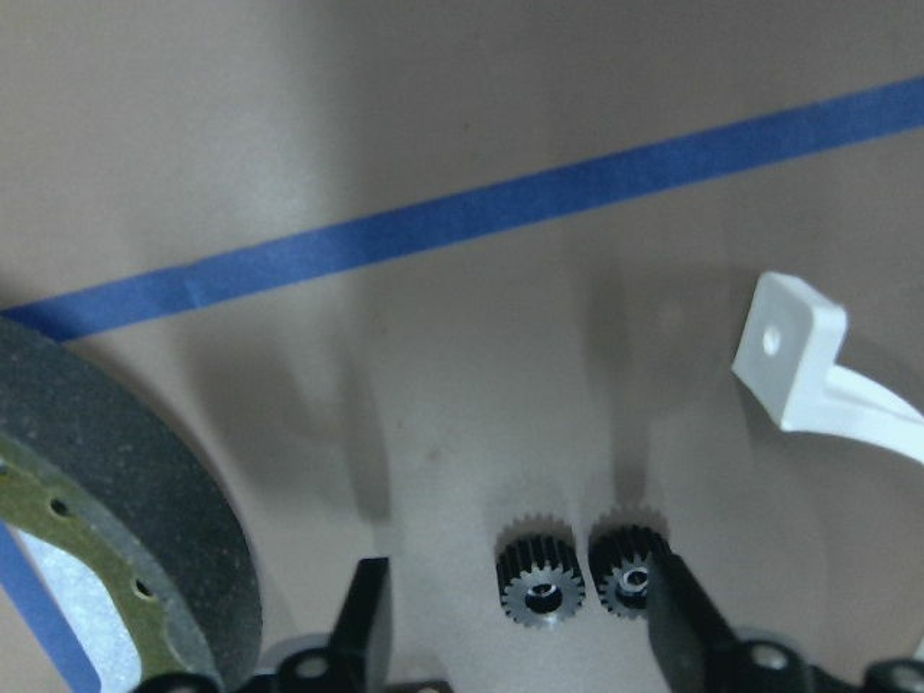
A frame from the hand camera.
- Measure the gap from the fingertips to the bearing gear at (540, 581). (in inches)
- About 0.3 inches
